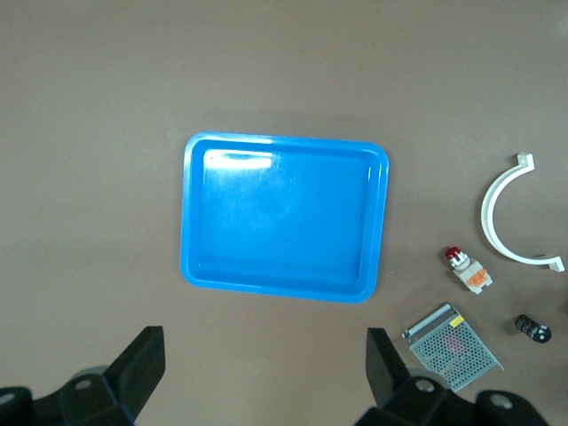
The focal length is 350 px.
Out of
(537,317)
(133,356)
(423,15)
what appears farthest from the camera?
(537,317)

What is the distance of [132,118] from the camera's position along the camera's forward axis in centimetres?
59.6

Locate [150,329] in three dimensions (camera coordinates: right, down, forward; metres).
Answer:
(-0.057, 0.047, 0.143)

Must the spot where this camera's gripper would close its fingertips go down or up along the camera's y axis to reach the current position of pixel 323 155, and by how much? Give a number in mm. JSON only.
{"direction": "up", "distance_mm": 164}

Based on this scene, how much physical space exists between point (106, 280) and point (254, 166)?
348 mm

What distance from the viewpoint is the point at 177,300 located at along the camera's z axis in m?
0.63

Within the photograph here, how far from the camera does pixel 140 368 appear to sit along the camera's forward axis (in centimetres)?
12.7

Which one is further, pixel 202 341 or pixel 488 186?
pixel 202 341

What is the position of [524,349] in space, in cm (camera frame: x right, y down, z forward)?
(40.7, 22.7, 58.4)

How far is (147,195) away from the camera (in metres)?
0.61

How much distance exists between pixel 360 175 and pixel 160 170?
0.35 metres

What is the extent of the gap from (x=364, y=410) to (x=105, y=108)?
2.333 ft

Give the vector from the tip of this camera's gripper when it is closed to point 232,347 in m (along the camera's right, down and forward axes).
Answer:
(-0.088, 0.177, 0.465)

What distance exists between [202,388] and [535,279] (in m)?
0.62

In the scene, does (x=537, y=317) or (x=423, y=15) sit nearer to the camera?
(x=423, y=15)

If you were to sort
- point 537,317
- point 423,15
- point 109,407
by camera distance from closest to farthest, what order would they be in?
point 109,407, point 423,15, point 537,317

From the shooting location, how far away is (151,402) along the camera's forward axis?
656mm

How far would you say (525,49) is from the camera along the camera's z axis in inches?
20.96

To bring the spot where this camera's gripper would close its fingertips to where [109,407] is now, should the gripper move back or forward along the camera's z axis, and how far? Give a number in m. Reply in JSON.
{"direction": "back", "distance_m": 0.076}

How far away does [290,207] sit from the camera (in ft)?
1.94

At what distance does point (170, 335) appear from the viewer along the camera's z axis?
0.64 meters

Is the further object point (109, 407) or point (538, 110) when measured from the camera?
point (538, 110)

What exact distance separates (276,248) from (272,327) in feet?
0.48

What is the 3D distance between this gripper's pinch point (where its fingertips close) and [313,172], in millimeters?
442

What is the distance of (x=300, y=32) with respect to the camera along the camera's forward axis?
55.7cm

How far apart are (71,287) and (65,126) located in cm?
29.7

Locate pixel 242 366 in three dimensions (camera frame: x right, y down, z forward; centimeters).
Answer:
(-8.1, 27.7, 63.2)
